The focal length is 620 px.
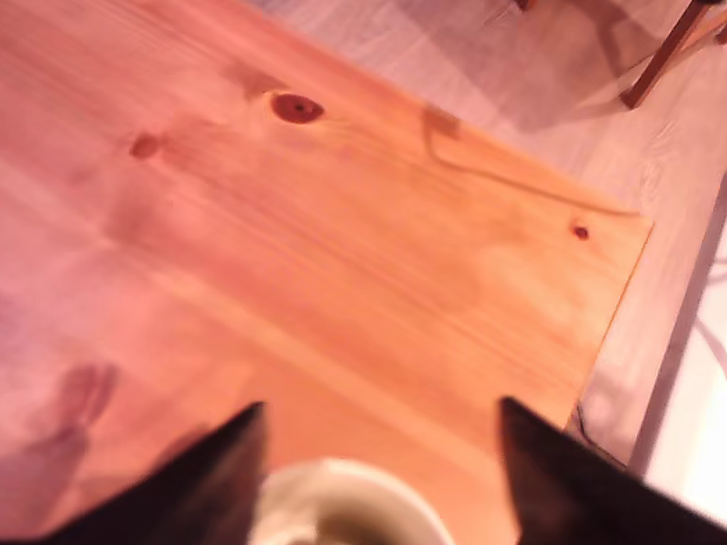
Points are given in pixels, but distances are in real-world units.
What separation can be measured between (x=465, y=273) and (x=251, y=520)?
0.225m

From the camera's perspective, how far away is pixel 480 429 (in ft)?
0.933

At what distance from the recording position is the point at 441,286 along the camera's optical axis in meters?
0.317

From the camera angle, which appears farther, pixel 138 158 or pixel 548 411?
pixel 138 158

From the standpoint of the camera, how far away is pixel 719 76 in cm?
150.0

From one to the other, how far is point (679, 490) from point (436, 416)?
0.353 ft

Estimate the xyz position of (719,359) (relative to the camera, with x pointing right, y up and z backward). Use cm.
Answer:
(17.0, -4.2, -30.3)

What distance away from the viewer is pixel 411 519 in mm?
195

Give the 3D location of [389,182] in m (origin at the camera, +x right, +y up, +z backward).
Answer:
(0.014, 0.049, -0.342)

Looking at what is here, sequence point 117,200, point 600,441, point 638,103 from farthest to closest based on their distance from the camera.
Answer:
1. point 638,103
2. point 600,441
3. point 117,200

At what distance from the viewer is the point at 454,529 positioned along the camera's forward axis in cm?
26.3

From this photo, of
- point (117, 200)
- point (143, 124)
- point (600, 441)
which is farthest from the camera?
point (600, 441)

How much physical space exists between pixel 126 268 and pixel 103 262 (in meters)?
0.011

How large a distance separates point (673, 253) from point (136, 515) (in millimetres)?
1326

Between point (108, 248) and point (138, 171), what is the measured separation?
4.7 centimetres

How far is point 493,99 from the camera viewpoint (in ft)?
4.477

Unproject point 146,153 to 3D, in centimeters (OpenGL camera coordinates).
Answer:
(-11.4, 6.3, -32.9)

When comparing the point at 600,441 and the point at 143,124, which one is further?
the point at 600,441

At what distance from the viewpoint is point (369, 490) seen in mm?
197

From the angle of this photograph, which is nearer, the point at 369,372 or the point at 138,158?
the point at 369,372

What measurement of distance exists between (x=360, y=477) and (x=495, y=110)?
1263 millimetres

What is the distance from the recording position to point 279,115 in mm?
352

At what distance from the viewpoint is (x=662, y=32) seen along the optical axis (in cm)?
154.4
